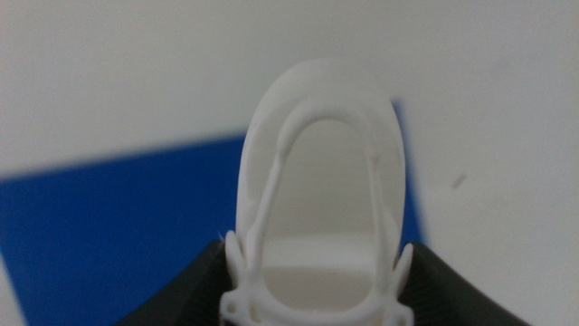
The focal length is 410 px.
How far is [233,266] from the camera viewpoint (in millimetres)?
111

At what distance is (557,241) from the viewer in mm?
200

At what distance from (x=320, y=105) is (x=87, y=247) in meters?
0.127

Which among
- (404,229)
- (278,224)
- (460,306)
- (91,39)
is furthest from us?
(404,229)

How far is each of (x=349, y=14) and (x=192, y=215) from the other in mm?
117

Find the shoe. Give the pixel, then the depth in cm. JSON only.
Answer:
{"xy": [321, 181], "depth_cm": 14.9}

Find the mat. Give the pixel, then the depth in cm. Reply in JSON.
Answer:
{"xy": [118, 234], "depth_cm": 19.1}

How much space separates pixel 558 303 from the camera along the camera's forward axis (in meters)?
0.203

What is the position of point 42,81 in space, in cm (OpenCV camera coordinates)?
(-10.6, -3.7, 18.0)

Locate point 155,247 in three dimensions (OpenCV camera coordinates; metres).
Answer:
(-0.060, 0.039, 0.193)

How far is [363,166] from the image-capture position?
6.08 inches

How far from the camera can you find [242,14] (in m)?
0.182

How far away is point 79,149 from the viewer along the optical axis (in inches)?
7.25

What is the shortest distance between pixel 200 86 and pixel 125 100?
1.33 inches

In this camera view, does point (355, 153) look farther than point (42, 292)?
No

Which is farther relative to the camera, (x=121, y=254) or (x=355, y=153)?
(x=121, y=254)

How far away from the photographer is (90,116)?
18.3 centimetres

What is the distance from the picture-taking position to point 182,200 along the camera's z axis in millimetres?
190

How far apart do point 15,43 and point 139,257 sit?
0.109 m
